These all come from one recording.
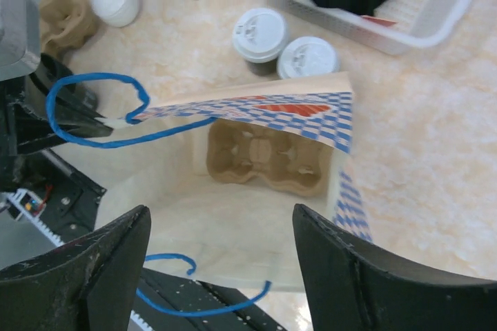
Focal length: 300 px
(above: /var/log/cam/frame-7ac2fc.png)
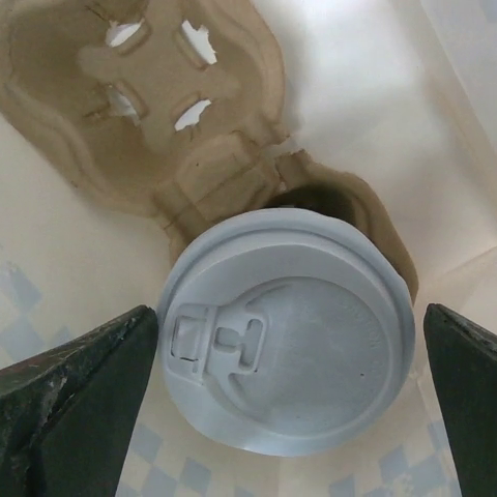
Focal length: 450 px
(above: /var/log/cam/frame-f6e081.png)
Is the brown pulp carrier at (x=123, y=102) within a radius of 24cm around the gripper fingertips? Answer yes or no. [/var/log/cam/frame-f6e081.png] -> yes
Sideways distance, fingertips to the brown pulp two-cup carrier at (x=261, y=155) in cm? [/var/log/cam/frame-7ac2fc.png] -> right: 5.5
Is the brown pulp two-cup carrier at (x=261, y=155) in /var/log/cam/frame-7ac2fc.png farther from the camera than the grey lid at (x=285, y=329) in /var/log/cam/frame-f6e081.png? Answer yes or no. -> yes
